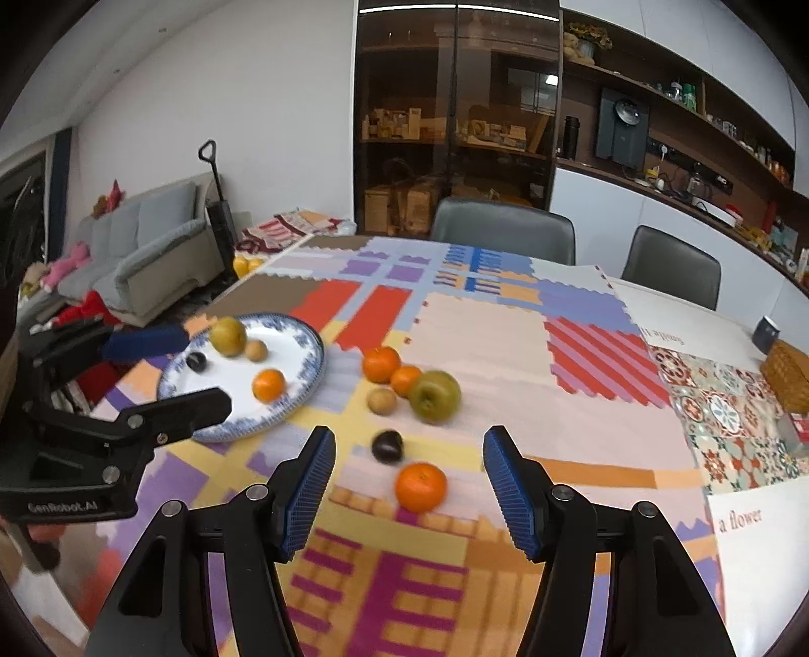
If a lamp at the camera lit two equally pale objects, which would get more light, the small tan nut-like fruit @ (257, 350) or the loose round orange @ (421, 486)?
the loose round orange
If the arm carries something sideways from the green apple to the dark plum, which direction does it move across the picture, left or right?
left
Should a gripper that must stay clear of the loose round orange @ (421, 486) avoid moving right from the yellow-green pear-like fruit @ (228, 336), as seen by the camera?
yes
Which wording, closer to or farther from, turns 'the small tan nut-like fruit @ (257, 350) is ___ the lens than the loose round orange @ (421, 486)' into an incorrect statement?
closer to
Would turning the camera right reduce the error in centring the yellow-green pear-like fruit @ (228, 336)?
no
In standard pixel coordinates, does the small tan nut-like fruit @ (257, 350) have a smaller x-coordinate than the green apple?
yes
